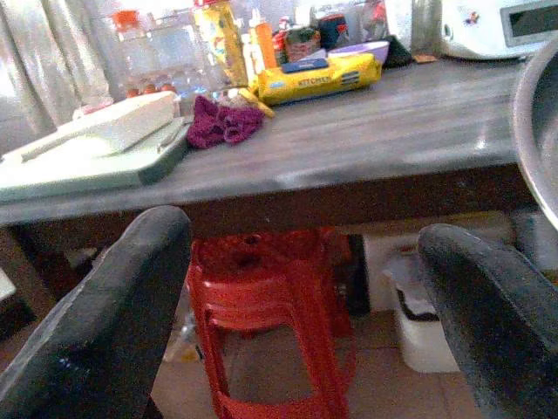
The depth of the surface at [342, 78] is 65.9 centimetres.
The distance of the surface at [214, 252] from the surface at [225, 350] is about 44.1 centimetres.
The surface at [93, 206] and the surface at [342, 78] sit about 47.6 centimetres from each other.
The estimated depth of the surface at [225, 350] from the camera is 103.1 centimetres.
